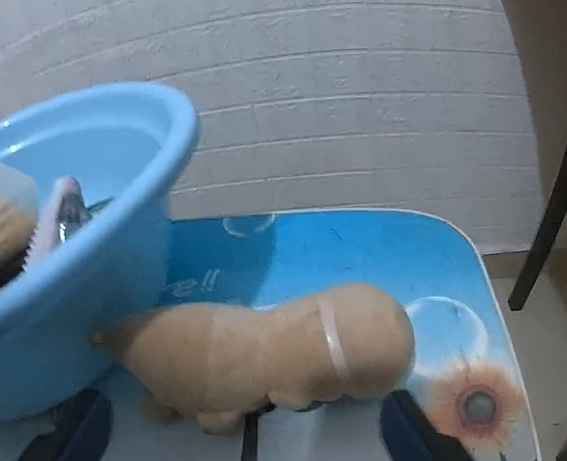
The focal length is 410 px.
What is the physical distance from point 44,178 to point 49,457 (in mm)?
258

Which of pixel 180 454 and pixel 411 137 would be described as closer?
pixel 180 454

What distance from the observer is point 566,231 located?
0.79 meters

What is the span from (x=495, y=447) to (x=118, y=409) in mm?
170

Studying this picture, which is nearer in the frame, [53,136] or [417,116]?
[53,136]

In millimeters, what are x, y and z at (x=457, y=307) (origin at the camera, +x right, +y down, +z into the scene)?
(90, 37, 193)

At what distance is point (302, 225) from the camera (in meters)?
0.26

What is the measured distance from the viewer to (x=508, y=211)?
2.515 feet

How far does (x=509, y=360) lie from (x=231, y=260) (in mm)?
163

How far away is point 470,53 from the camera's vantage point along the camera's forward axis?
567 mm

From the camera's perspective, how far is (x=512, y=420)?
0.460 ft

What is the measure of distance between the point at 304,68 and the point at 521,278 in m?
0.62

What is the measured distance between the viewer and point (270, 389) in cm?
14.1

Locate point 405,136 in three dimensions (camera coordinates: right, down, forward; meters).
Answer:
(0.214, -0.167, 0.675)

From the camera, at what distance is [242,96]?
0.64m

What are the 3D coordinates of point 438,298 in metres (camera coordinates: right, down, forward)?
(0.082, 0.033, 0.199)

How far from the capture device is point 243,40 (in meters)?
0.57

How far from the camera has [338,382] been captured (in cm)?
13.5

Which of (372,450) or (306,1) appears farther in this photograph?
(306,1)

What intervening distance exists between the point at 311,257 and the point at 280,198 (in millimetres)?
540

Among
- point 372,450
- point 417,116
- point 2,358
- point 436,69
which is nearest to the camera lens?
point 2,358

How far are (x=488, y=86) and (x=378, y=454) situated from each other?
0.65 m

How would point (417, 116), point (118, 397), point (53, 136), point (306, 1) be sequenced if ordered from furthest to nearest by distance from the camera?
point (417, 116) → point (306, 1) → point (53, 136) → point (118, 397)
